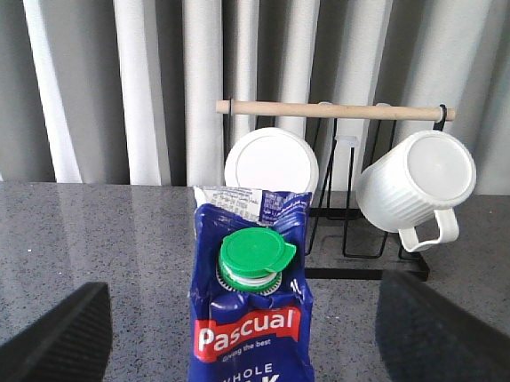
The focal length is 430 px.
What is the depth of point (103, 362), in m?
0.098
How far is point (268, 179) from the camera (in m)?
0.391
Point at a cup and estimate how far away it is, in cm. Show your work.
Position in the image: (426, 177)
Opposite edges: (380, 227), (471, 157)
Size in the image = √((471 − 380)² + (227 − 157)²) = 115 px
Real size ≈ 11.1 cm
Distance from the camera = focal length × real size / size in the image = 430 × 11.1 / 115 = 41.5 cm
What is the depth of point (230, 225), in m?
0.216
